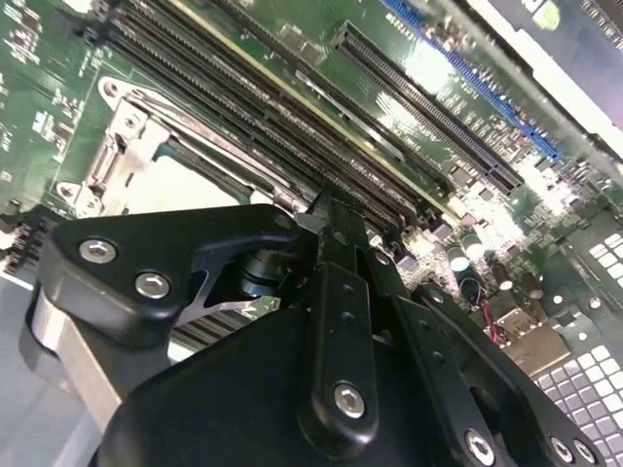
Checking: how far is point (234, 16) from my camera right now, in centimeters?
It's 13.1 centimeters away.
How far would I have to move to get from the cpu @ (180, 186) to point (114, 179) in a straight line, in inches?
I'd say 1.2 inches.
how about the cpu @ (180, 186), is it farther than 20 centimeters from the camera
No
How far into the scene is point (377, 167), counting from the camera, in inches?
I'd estimate 6.2 inches.
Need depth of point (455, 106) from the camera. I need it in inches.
Around 5.7 inches.
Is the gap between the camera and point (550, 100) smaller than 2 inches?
No
